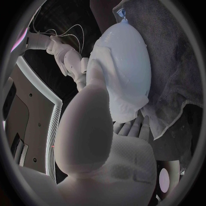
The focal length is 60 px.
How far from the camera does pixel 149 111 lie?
169 millimetres
